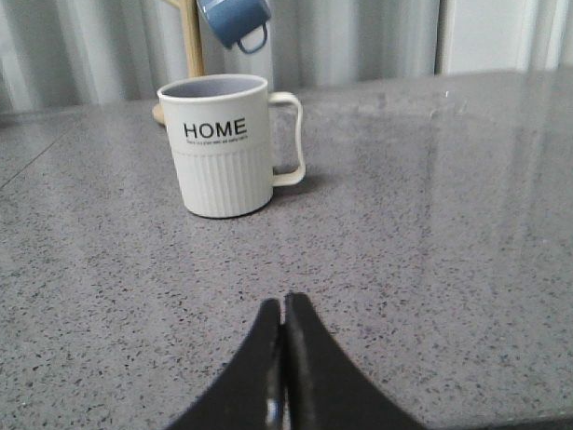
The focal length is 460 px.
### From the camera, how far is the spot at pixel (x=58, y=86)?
approx. 74.1 centimetres

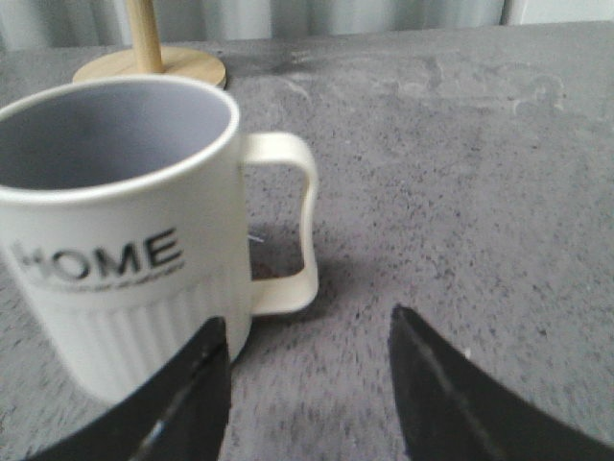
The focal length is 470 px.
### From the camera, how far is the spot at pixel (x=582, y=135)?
approx. 33.4 centimetres

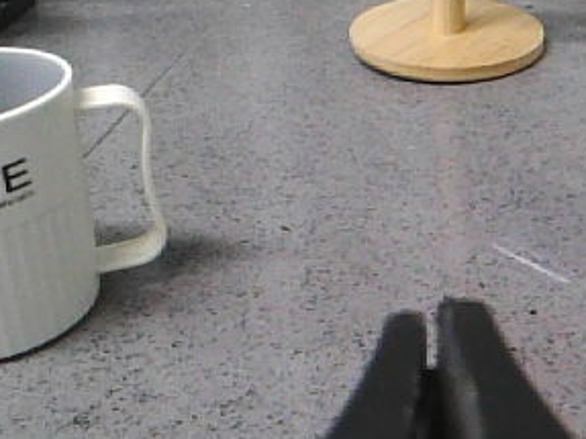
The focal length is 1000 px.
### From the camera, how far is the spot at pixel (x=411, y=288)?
approx. 40.9 centimetres

